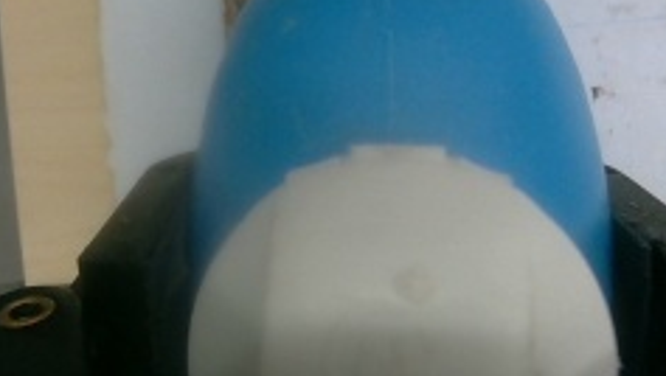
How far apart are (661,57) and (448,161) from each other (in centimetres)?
34.5

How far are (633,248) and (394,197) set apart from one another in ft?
0.118

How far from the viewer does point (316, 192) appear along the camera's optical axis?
2.72 inches

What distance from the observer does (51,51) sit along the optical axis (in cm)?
41.8

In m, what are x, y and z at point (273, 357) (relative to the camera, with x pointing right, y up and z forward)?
(-0.006, -0.017, 0.060)

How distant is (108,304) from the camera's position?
7.5 cm

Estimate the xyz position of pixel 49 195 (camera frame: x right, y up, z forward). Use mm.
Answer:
(-202, -5, 428)

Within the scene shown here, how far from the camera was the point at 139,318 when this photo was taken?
0.075 meters

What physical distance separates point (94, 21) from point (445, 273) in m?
0.410

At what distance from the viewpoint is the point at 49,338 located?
69 mm

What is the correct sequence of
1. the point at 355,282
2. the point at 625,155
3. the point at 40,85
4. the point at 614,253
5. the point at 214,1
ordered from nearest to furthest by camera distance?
the point at 355,282 → the point at 614,253 → the point at 625,155 → the point at 214,1 → the point at 40,85

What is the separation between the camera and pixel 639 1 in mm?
357

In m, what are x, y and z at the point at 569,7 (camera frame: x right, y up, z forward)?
(0.139, 0.107, 0.361)

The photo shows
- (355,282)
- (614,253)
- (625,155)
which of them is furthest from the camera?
(625,155)

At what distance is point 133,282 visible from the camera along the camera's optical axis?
7.4cm

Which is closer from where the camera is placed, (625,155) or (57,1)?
(625,155)

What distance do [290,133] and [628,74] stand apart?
13.42 inches

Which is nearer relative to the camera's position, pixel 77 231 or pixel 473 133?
pixel 473 133

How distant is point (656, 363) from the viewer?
0.260 feet

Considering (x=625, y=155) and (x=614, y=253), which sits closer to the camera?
(x=614, y=253)

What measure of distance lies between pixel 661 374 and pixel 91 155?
40.2 cm

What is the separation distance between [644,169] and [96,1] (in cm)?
36.7

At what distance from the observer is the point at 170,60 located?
398 mm
